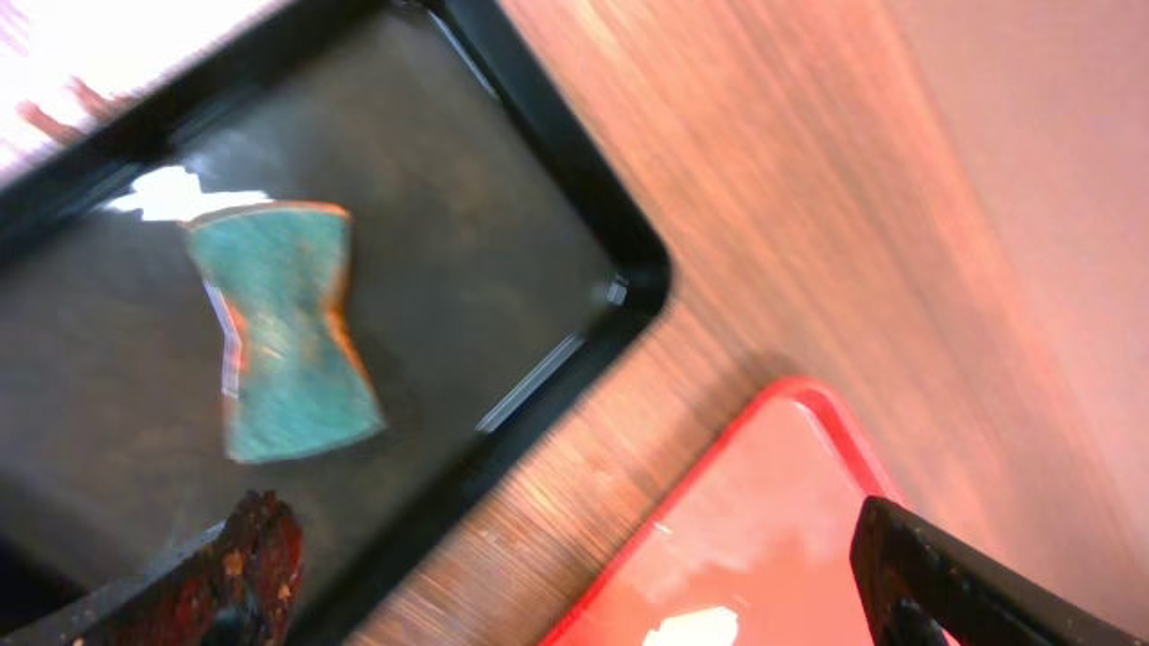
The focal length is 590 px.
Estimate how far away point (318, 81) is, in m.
0.238
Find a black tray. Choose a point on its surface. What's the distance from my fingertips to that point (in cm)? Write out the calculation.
Where the fingertips would meet: pixel (569, 530), depth: about 9.5 cm
Black tray: pixel (342, 110), depth: about 24.2 cm
Forward = object depth - fingertip depth = 24.2 - 9.5 = 14.7 cm
Right of the fingertips: about -9.7 cm
Down from the fingertips: about -12.3 cm
Distance = sqrt(forward^2 + right^2 + down^2) = sqrt(14.7^2 + (-9.7)^2 + (-12.3)^2) = 21.5 cm
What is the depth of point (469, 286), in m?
0.269
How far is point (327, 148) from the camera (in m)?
0.241
